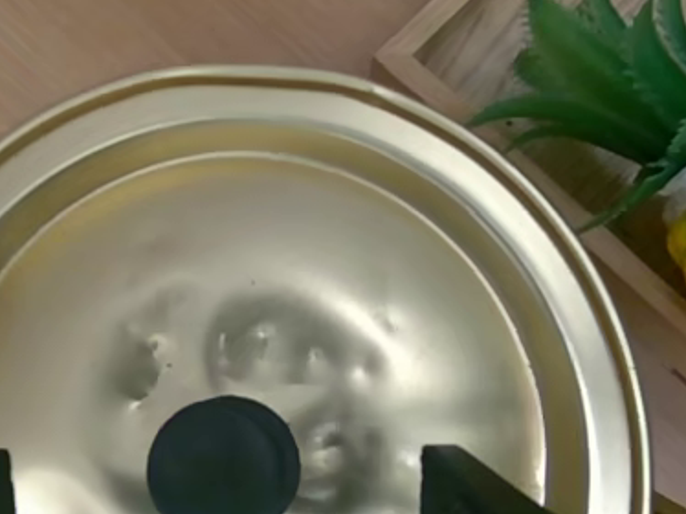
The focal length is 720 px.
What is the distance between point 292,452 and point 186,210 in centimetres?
5.9

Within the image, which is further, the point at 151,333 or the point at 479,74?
the point at 479,74

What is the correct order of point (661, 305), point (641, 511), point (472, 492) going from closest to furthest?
point (472, 492) < point (641, 511) < point (661, 305)

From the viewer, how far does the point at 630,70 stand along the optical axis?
0.585ft

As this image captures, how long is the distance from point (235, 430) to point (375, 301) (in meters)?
0.046

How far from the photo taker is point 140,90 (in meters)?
0.157

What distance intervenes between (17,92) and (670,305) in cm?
21.6

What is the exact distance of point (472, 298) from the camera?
15.7cm

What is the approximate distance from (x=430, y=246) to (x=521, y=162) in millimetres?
65

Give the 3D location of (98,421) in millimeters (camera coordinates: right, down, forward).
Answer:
(-52, 35, 147)

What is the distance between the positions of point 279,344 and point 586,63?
0.341 feet

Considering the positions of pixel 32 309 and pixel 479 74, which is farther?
pixel 479 74

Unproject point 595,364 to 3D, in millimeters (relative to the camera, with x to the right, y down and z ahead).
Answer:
(52, 23, 153)

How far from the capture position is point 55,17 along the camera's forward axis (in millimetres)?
242

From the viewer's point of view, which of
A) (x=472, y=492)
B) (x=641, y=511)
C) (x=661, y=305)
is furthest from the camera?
(x=661, y=305)

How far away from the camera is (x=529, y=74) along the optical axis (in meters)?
0.198

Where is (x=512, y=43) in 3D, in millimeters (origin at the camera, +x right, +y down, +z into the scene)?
(54, -68, 236)

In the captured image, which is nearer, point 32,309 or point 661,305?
point 32,309

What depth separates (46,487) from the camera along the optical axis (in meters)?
0.146

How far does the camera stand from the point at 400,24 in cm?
24.5

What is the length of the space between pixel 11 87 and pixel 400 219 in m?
0.155

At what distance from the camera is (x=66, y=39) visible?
0.791 ft

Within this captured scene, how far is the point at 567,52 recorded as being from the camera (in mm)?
183
